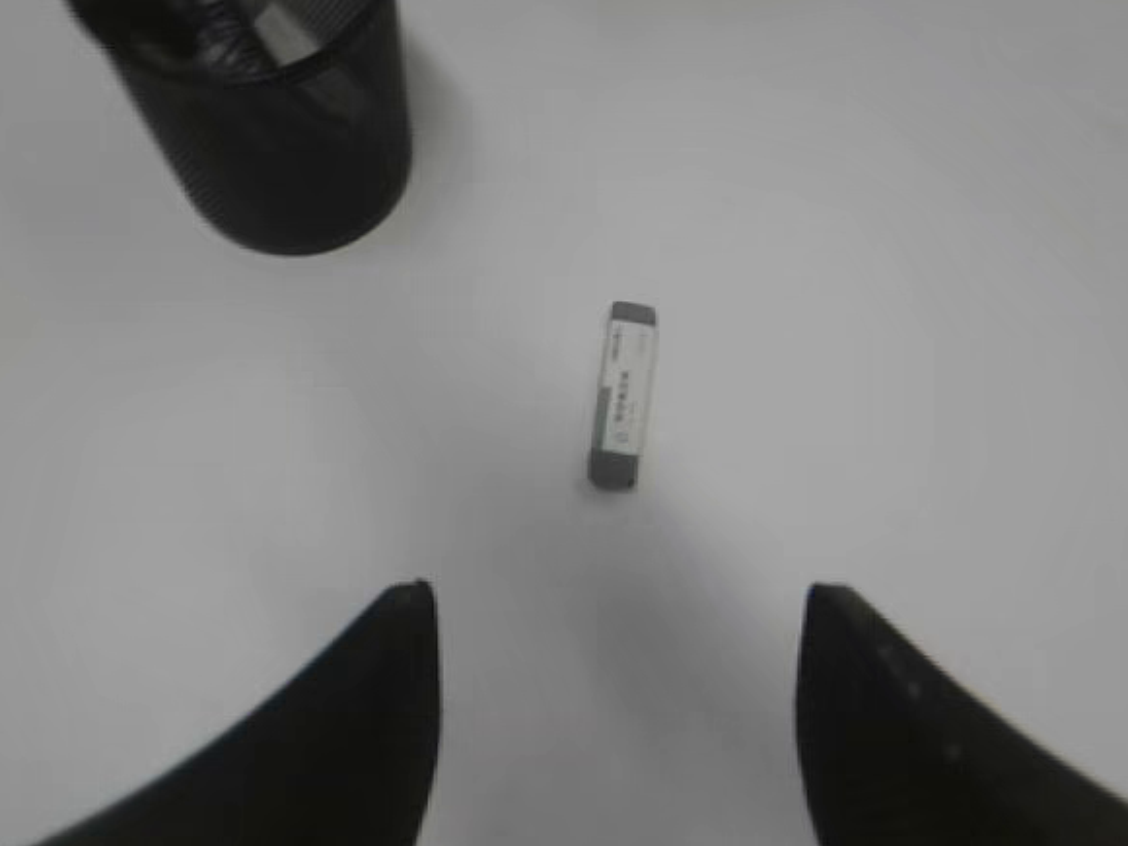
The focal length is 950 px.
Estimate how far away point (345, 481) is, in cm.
30.2
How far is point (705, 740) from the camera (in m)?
0.295
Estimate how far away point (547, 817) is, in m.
0.283
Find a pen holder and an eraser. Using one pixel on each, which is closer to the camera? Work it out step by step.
Pen holder: pixel (292, 154), depth ≈ 27.0 cm
Eraser: pixel (629, 362), depth ≈ 31.4 cm
Depths: 27.0 < 31.4
Closer to the camera: pen holder
